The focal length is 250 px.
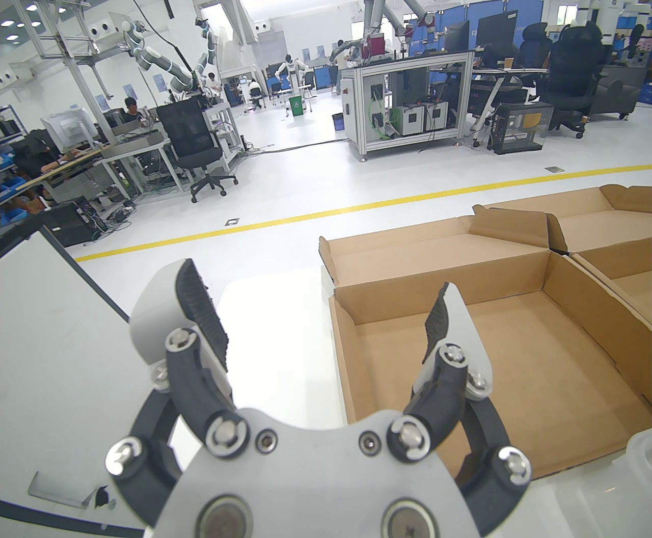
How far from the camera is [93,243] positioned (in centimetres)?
257.0

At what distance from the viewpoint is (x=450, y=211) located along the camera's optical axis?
5.961 feet

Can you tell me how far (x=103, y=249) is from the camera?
2.411 m

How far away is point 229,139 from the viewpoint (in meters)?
3.617

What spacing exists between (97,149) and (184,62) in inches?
63.24

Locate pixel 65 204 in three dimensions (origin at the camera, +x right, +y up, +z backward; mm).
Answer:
(-2732, 735, -2464)

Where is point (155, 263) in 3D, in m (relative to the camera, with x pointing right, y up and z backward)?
(-1.353, 0.076, -2.004)

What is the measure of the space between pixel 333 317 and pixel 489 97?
345.7cm

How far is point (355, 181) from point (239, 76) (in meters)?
5.115

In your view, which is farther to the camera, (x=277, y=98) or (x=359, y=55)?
(x=277, y=98)

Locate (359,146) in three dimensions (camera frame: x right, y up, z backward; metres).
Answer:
(0.499, 1.468, -2.827)

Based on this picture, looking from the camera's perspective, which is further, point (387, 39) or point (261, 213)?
point (387, 39)

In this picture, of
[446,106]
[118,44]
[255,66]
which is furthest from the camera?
[255,66]

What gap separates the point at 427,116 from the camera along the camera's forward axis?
2.638 metres

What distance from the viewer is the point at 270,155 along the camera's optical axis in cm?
371.8

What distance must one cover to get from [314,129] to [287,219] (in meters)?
3.004

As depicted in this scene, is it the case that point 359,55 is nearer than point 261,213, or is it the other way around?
point 261,213

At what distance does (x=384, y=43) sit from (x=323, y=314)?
3.249 m

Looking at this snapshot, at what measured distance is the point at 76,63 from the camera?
2.980 m

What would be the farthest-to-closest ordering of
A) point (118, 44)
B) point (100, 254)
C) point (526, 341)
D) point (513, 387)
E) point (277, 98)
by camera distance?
point (277, 98)
point (118, 44)
point (100, 254)
point (526, 341)
point (513, 387)

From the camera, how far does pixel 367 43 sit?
245.1 cm

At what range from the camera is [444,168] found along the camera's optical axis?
7.878ft

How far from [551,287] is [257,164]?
3.734m
